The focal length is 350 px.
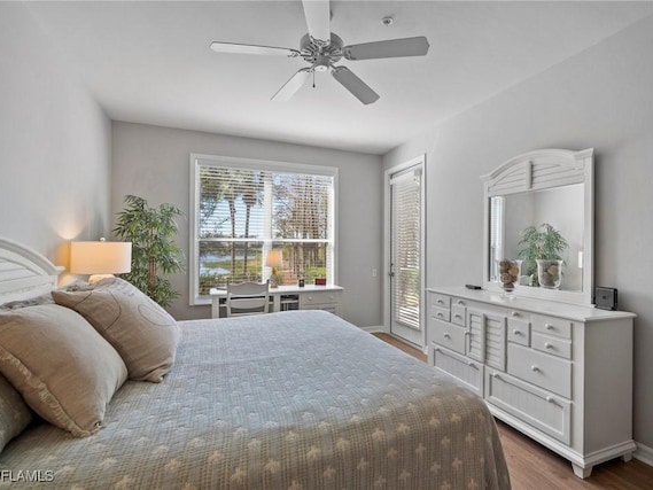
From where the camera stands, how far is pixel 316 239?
4812 millimetres

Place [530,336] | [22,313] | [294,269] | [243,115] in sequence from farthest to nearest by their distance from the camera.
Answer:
[294,269] → [243,115] → [530,336] → [22,313]

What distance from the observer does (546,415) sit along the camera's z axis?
2.08 metres

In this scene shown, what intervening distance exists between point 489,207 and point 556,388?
5.30 ft

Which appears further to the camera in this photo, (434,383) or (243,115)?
(243,115)

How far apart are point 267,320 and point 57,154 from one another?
1841mm

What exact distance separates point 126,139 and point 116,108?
46 cm

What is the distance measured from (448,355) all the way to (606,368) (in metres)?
1.20

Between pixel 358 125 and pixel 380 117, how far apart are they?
1.03 ft

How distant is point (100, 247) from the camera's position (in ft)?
8.90

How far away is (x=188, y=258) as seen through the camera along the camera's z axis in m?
4.17

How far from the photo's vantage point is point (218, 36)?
2.33 meters

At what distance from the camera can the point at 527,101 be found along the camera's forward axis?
2770mm

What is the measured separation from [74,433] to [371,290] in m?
4.24

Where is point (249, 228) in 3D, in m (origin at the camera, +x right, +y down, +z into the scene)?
(-0.97, -0.21, 4.49)

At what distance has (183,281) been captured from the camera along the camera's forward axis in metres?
4.15

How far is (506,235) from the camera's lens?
2.93m

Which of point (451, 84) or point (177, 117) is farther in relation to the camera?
point (177, 117)

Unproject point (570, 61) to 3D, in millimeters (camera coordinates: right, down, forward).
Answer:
(1765, -1324, 2424)

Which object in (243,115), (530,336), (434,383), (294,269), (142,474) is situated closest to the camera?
(142,474)

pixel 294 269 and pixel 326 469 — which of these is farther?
pixel 294 269

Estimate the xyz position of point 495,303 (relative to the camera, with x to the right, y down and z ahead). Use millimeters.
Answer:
(1209, 418, 2429)

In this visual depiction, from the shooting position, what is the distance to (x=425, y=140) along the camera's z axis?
4102mm
